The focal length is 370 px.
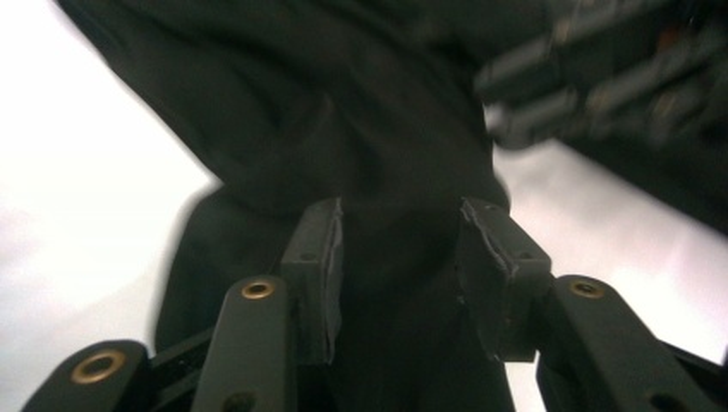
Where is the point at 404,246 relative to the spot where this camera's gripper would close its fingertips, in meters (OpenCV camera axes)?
(0.008, 0.010, 0.053)

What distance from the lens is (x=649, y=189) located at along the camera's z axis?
0.23m

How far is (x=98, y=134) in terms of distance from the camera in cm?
16.8

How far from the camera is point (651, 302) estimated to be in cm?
18.7

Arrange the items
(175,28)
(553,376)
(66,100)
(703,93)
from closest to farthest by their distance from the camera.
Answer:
(553,376) → (703,93) → (66,100) → (175,28)

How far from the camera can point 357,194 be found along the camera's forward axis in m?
0.17

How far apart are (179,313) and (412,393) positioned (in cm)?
8.5

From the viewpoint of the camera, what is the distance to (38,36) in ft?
0.62

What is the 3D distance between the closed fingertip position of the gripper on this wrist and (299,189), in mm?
71

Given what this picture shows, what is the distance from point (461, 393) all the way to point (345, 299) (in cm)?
5.3

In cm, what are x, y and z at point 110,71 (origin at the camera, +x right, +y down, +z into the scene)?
(-12.8, -6.8, 18.7)

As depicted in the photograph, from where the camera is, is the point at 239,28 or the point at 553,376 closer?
the point at 553,376

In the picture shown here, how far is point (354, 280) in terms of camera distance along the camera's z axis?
152 mm

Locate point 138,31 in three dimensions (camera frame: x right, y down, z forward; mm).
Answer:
(-121, -93, 198)

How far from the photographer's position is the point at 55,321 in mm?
128

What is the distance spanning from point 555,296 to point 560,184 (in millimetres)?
172

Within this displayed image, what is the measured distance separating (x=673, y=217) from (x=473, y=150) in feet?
0.43

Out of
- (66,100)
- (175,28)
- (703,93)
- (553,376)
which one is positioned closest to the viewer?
(553,376)

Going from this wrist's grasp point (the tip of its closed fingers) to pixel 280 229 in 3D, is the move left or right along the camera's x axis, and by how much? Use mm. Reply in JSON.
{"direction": "left", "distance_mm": 45}

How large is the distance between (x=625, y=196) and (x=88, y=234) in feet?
0.91

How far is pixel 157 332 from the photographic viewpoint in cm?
12.9

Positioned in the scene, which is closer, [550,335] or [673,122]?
[550,335]

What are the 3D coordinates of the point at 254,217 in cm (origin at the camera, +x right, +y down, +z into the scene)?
(-4.7, 0.5, 16.0)

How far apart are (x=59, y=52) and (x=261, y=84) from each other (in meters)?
0.10

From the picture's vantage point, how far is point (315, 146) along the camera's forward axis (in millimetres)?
182

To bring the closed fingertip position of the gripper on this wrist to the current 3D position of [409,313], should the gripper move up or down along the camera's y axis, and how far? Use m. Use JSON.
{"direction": "down", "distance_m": 0.035}

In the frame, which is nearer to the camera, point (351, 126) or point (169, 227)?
point (169, 227)
